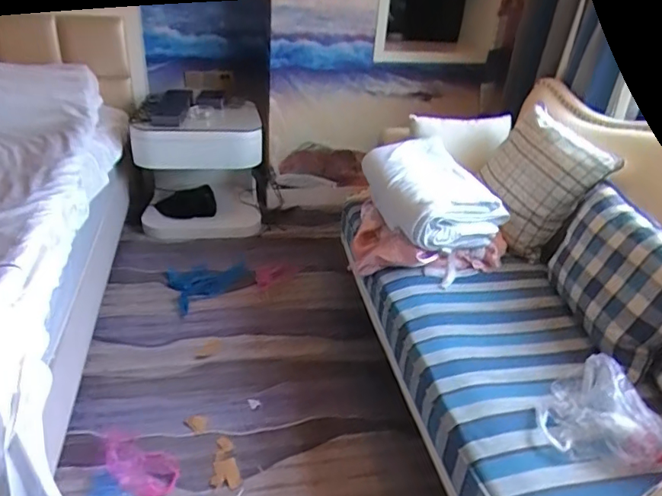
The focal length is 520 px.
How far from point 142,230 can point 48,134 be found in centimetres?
66.0

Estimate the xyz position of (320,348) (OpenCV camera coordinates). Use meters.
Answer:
(-0.039, 0.361, 1.880)

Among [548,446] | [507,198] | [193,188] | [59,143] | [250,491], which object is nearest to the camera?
[548,446]

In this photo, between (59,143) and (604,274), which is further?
(59,143)

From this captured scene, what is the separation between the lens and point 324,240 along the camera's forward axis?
2.369 metres

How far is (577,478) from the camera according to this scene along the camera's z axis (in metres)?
1.017

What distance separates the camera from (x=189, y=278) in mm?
2153

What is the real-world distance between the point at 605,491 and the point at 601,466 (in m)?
0.045

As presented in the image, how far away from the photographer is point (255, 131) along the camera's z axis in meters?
2.235

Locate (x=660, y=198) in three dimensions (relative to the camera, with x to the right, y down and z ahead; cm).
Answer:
(87.4, -13.0, 140.9)

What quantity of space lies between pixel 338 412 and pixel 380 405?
130mm

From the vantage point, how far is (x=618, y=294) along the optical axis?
1.287 meters

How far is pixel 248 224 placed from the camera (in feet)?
8.396

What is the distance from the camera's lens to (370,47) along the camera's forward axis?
232.0 centimetres

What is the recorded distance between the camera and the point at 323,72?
7.286ft

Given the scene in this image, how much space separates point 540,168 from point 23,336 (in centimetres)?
145.4

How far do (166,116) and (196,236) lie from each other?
0.608 metres

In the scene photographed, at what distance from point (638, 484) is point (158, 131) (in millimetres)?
2050

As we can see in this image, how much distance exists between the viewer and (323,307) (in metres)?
2.096

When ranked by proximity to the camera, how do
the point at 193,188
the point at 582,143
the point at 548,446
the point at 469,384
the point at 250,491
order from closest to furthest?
the point at 548,446
the point at 469,384
the point at 250,491
the point at 582,143
the point at 193,188

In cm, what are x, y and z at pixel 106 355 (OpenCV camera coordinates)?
(-76.3, 36.6, 175.4)

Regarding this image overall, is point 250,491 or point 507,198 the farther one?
point 507,198

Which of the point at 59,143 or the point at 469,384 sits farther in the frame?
the point at 59,143
